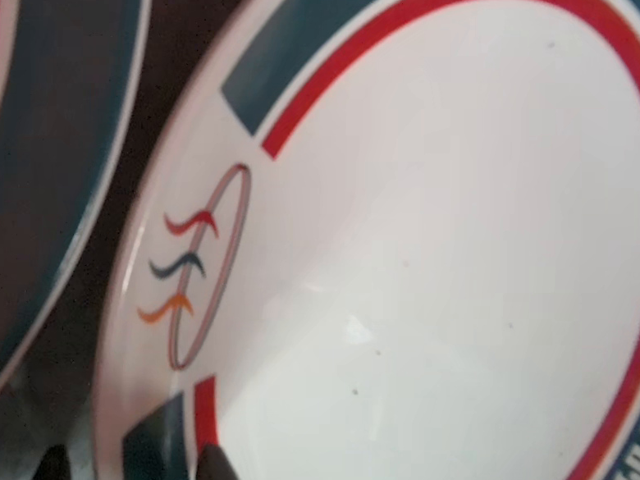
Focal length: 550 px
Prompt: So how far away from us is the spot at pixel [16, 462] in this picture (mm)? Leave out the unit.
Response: 92

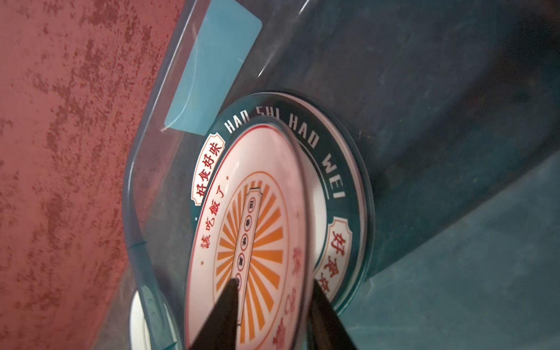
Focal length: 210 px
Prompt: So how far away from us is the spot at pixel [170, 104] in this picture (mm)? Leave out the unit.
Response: 198

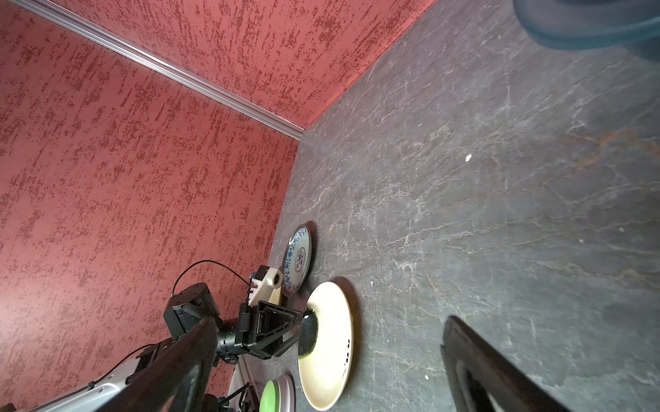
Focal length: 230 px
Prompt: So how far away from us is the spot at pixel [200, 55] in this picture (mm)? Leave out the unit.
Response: 668

